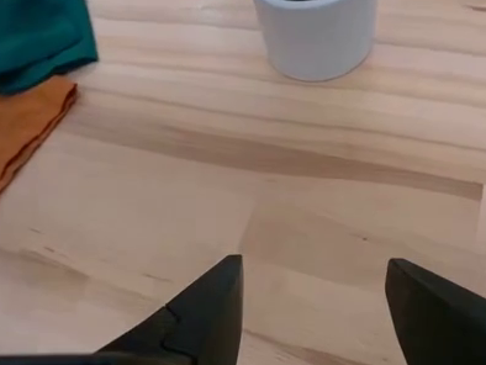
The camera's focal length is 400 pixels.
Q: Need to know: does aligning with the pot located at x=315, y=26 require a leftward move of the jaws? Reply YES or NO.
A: NO
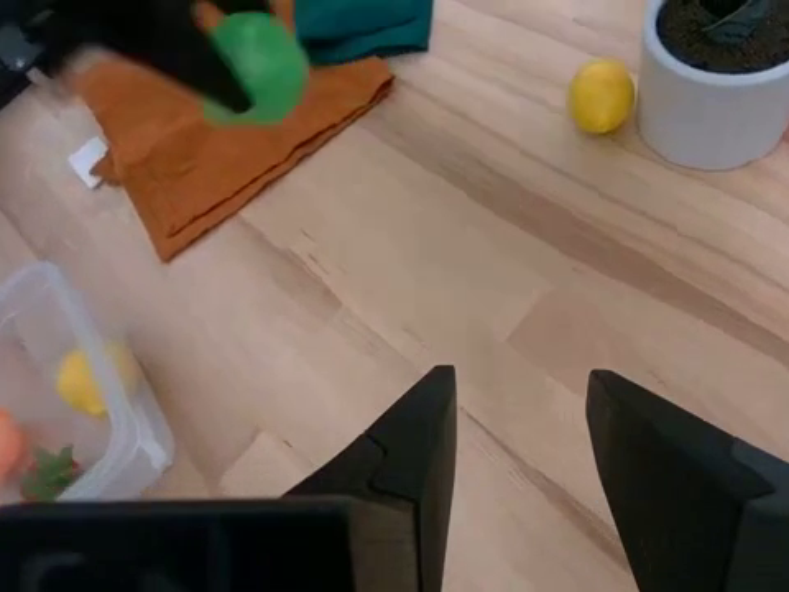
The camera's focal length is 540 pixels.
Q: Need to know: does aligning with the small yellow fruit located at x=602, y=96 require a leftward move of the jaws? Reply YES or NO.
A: NO
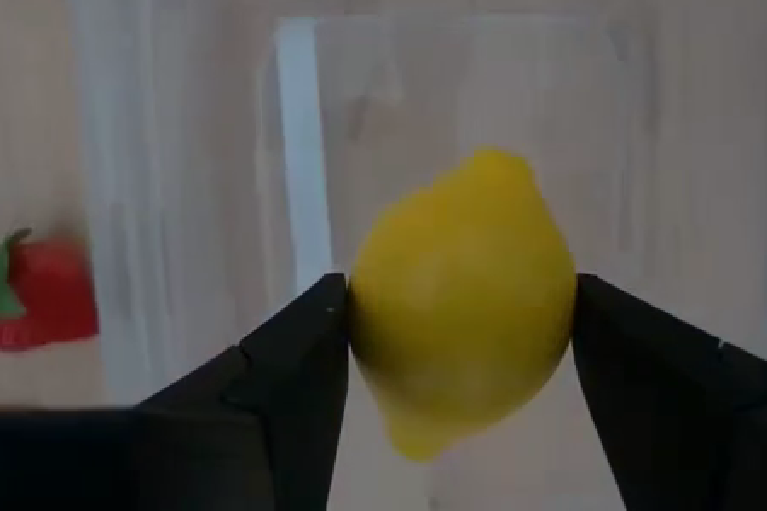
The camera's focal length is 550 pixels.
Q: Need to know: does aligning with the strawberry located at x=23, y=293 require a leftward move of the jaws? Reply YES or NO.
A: YES
